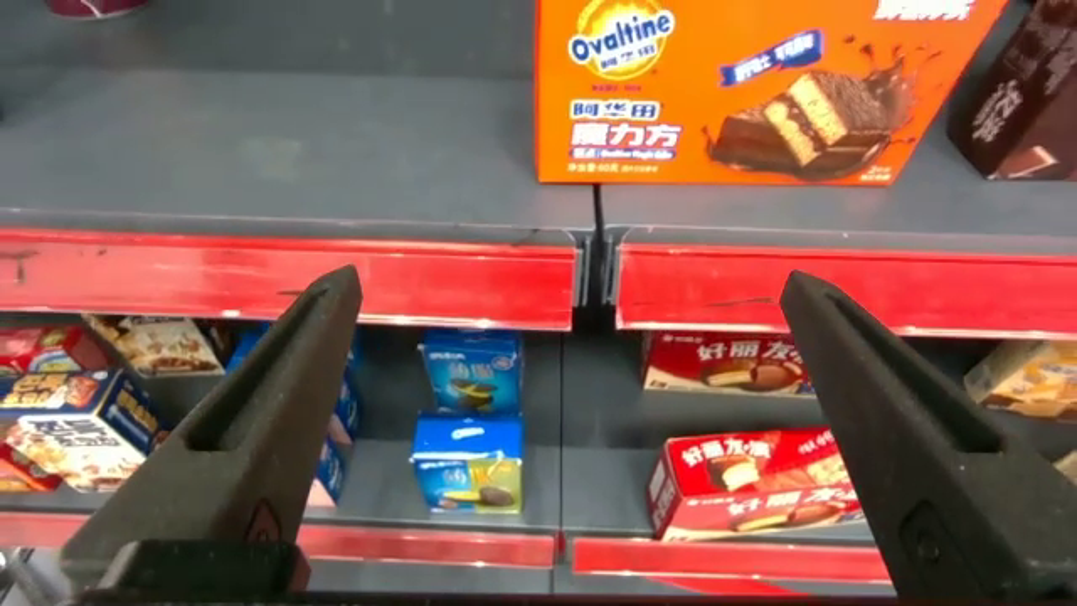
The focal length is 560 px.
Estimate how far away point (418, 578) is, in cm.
58.8
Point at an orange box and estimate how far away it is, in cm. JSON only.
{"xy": [761, 91], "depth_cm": 23.0}
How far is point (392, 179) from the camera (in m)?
0.276
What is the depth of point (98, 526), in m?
0.065
